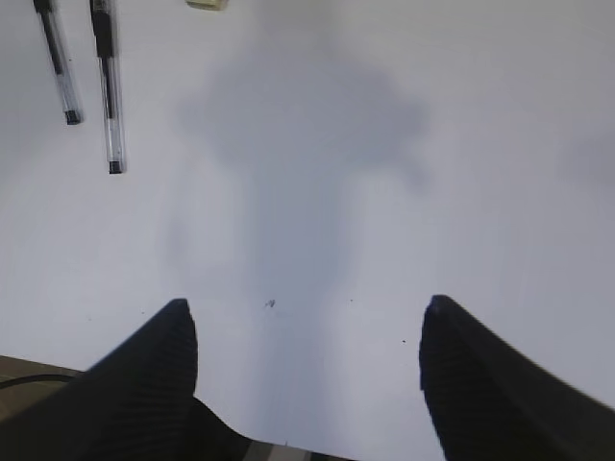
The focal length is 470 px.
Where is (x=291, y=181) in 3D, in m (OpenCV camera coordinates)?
(-0.012, -0.022, 0.327)

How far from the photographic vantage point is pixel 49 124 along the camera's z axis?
34.6 centimetres

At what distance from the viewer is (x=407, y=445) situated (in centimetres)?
32.3

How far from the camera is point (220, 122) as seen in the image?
0.33 meters

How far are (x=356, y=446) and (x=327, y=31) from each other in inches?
11.24

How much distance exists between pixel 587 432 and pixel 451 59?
289mm

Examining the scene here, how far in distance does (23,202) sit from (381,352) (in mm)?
280

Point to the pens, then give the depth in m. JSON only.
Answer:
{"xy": [57, 58], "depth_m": 0.341}

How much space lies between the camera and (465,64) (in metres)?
0.31

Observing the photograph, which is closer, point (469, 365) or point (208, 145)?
point (469, 365)

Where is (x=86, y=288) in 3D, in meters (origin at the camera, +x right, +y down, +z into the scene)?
(-0.163, 0.056, 0.346)

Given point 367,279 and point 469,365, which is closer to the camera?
point 469,365

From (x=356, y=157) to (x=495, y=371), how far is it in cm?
24.9

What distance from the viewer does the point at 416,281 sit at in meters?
0.32

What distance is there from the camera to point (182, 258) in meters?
0.34

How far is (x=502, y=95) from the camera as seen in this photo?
0.31 m

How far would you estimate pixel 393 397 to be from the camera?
1.061 ft
